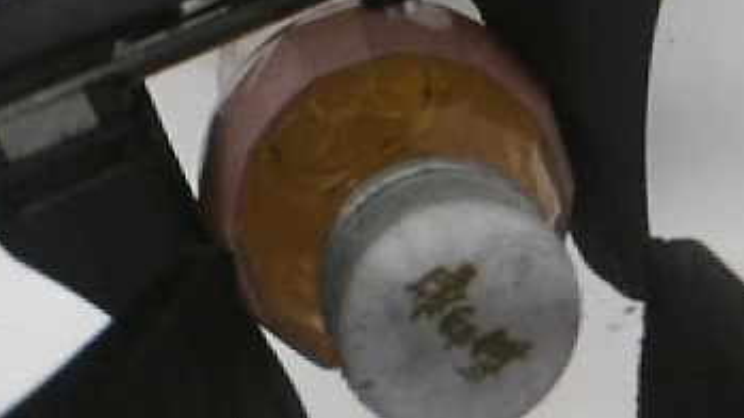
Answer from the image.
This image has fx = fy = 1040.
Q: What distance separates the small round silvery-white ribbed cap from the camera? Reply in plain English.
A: The z-distance from the camera to the small round silvery-white ribbed cap is 11.5 cm.
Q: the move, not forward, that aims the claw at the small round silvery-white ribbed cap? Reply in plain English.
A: The end effector points straight at the small round silvery-white ribbed cap after shifting 0.0 cm to the right and 0.7 cm up.
